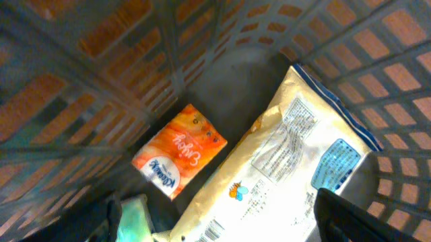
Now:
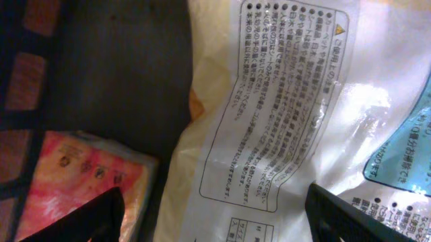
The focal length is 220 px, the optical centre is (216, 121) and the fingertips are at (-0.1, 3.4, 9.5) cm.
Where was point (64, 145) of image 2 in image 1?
[197, 114]
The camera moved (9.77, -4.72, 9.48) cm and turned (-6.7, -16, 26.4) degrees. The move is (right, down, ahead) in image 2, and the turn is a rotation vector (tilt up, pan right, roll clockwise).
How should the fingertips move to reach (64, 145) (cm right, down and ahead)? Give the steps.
In image 1: (197, 114)
Lens distortion: small
Without the rotation = (197, 114) rotated by (6.7, 16, -26.4) degrees = (250, 84)
Parallax in x = 250 − 64 = 186 px
Pixels from centre = 250 − 216 = 34 px
Depth = (focal length × move right − pixels from centre × move ahead) / parallax = (220 × 9.77 − 34 × 9.48) / 186 = (2149.4 − 322.32) / 186 = 1827.08 / 186 = 9.8 cm
Right of the camera = (x − centre x) × depth / focal length = (64 − 216) × 9.8 / 220 = -6.8 cm
Down from the camera = (y − centre y) × depth / focal length = (145 − 121) × 9.8 / 220 = 1.1 cm
From the fingertips = (right, down, depth) − fingertips = (-6.8, 1.1, 9.8) − (-0.1, 3.4, 9.5) = (-6.7, -2.3, 0.3) cm
Between the fingers? no
